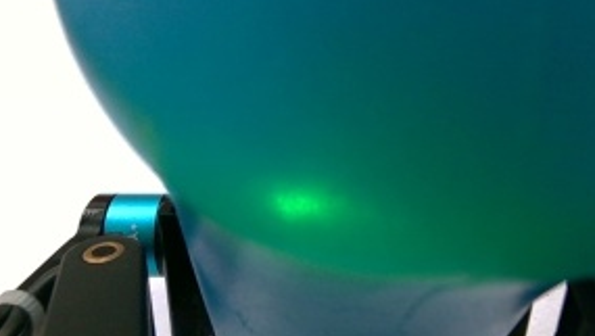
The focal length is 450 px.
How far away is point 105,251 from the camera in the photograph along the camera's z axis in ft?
0.242

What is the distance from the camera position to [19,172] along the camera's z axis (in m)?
0.206

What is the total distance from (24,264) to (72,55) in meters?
0.129

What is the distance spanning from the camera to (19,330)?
6.7cm

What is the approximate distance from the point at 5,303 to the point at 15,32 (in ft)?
0.835

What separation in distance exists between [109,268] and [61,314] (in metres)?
0.011

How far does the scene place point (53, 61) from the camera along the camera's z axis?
0.251 metres

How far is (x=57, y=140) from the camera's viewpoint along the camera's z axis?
21.7cm

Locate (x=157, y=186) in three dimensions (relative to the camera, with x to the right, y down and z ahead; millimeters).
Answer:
(-63, 8, 202)

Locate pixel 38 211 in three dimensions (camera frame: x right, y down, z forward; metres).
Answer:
(-0.112, 0.019, 0.193)

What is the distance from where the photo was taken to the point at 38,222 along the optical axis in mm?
191

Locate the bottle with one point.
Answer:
(395,124)

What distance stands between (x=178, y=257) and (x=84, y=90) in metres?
0.179

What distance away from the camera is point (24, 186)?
0.201 m

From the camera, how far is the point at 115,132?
220mm
